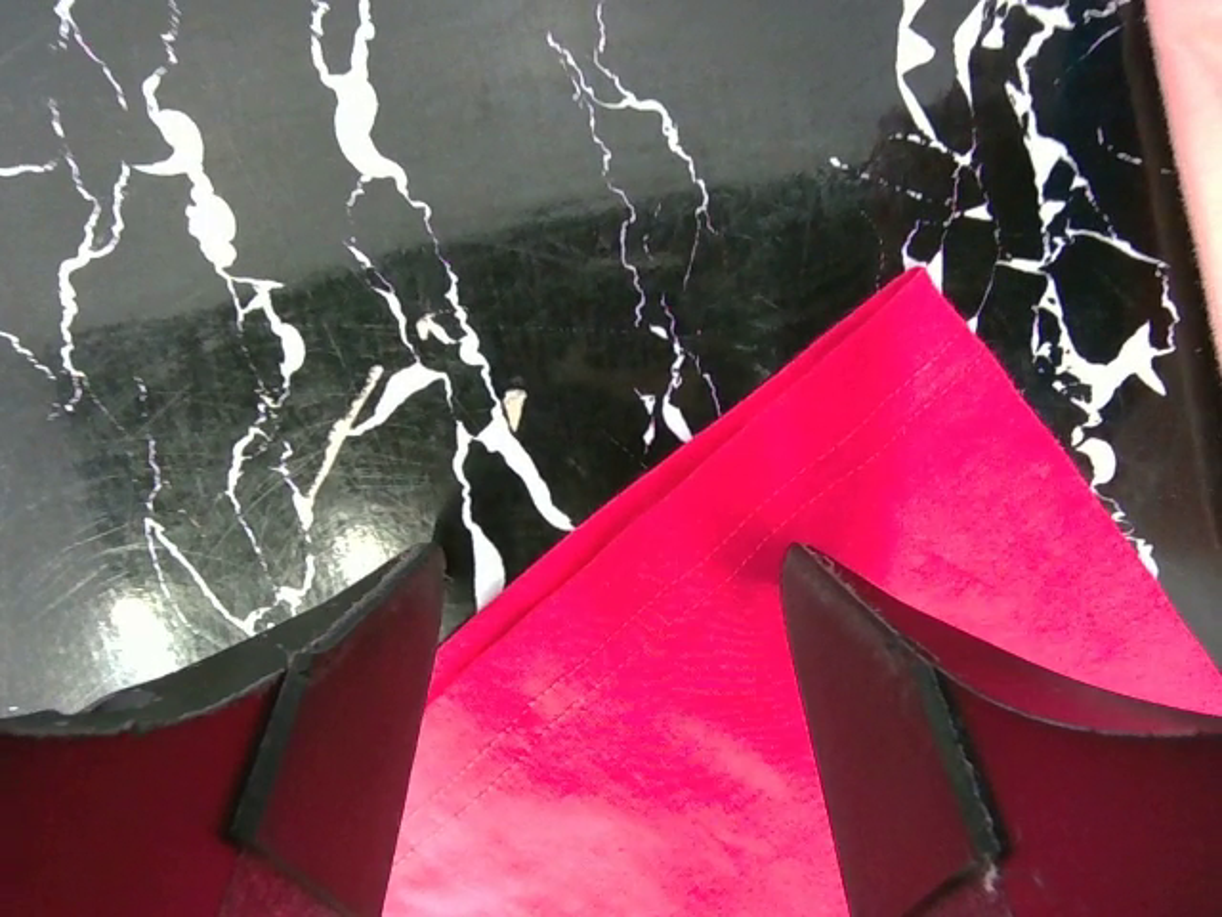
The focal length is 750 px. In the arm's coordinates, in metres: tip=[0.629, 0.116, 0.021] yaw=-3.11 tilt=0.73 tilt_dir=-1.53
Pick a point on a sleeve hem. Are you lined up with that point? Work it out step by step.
Sleeve hem: pixel (716, 469)
Going straight down, the gripper lands at: (610, 561)
Offset right in the image ≈ 0.022 m
Offset up in the image ≈ 0.018 m
Image right, in the arm's axes = (cos(yaw), sin(yaw)) = (cos(-3.11), sin(-3.11)) = (-1.000, -0.032)
Image up, in the arm's axes = (-sin(yaw), cos(yaw)) = (0.032, -1.000)
Move = offset right × image right + offset up × image up = 0.022 × (-1.000, -0.032) + 0.018 × (0.032, -1.000) = (-0.021, -0.019) m
New position = tip + move = (0.629, 0.116) + (-0.021, -0.019) = (0.608, 0.097) m
Distance to move = √((-0.021)² + (-0.019)²) = 0.028 m
Lined up (within 0.02 m)? 0.028 ≥ 0.02, so no
